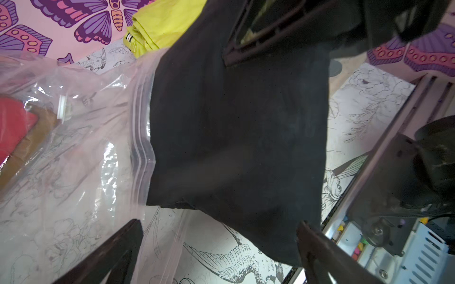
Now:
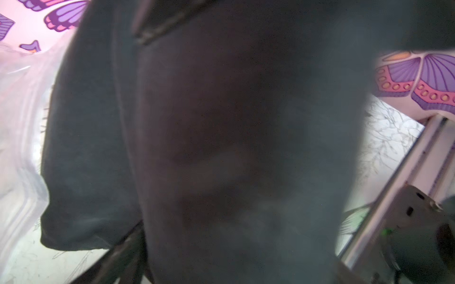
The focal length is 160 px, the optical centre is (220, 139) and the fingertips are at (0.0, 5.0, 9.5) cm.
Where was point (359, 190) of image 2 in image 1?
[359, 143]
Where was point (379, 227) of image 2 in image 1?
[375, 168]
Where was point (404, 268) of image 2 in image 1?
[393, 190]
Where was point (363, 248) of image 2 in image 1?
[362, 184]
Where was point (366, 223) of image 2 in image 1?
[365, 167]
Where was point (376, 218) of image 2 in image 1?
[373, 162]
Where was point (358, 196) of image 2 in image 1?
[358, 148]
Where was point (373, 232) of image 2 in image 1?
[370, 172]
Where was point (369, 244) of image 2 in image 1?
[367, 181]
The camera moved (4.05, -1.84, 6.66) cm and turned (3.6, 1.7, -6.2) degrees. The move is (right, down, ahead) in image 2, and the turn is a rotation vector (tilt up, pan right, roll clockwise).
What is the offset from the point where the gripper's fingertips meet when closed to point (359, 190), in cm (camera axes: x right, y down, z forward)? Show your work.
Same point in image 1: (359, 143)
Lens distortion: small, but non-square pixels can throw off triangulation
Depth ~ 24.8 cm
Right of the camera ~ 21.8 cm
Down from the camera ~ 7.5 cm
From the fingertips = (right, down, depth) - fingertips = (21.8, 7.5, 24.8) - (0.0, 5.0, 9.5) = (21.8, 2.5, 15.3) cm
Between the fingers? no
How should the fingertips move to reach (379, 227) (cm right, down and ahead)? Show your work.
Same point in image 1: (375, 168)
Lens distortion: small, but non-square pixels can throw off triangulation
Depth ~ 22.0 cm
Right of the camera ~ 22.2 cm
Down from the camera ~ 11.5 cm
From the fingertips = (right, down, depth) - fingertips = (22.2, 11.5, 22.0) - (0.0, 5.0, 9.5) = (22.2, 6.5, 12.5) cm
Between the fingers? no
